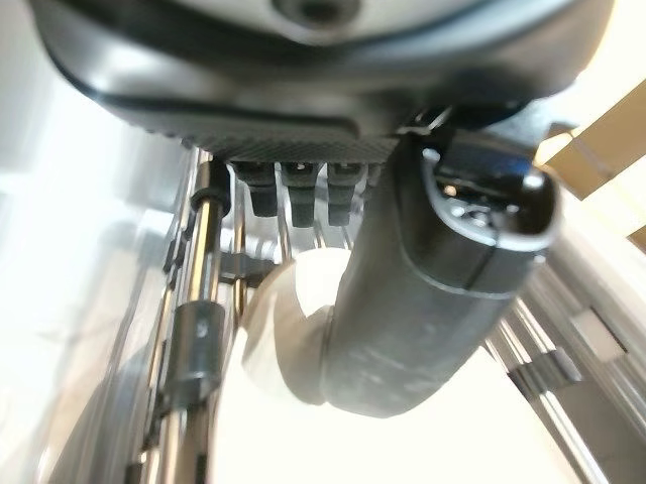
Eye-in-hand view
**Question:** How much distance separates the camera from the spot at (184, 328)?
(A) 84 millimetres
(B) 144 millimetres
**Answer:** A

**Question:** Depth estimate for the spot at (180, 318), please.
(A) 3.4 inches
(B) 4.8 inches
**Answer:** A

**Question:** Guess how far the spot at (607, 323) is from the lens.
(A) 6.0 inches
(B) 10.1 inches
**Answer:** B

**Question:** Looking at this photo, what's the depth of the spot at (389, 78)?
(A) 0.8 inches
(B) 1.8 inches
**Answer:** B

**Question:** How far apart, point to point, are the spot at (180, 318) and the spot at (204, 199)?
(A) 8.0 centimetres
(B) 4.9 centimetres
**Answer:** B

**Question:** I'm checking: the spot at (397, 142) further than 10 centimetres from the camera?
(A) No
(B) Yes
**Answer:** A

